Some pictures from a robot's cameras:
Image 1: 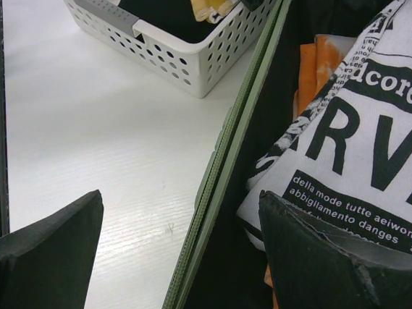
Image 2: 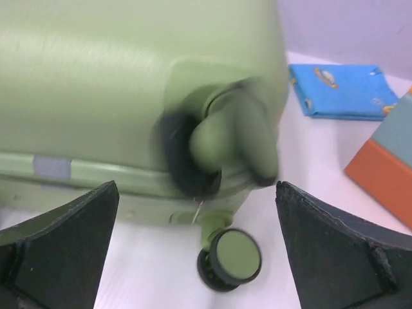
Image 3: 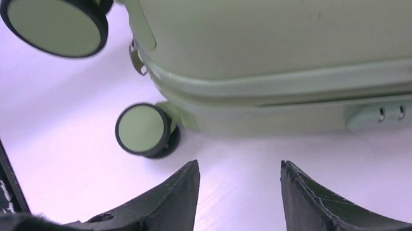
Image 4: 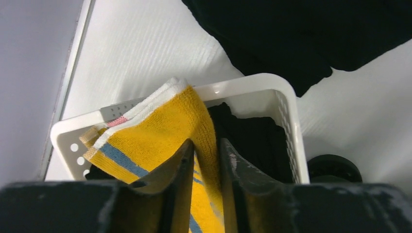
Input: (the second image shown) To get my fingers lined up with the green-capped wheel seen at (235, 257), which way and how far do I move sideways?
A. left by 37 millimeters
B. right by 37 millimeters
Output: B
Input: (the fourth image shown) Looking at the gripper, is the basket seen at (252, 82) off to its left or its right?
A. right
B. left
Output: A
